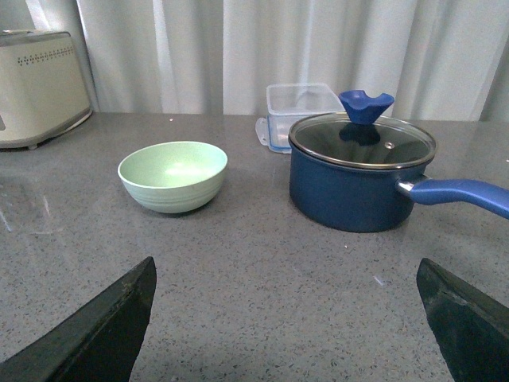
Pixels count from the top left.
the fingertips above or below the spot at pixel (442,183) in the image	below
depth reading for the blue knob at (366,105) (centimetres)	33.8
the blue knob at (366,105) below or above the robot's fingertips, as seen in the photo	above
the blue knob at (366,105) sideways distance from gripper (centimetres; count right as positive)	+11.0
